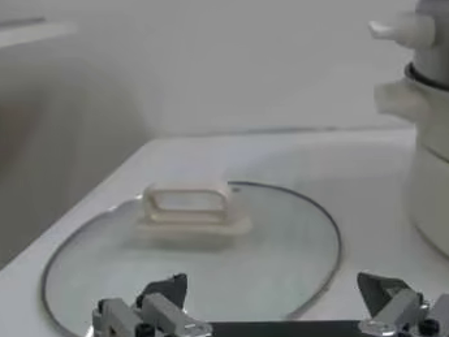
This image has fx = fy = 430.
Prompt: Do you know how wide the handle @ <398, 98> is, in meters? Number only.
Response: 0.032

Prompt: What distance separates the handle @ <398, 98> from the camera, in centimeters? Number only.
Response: 36.5

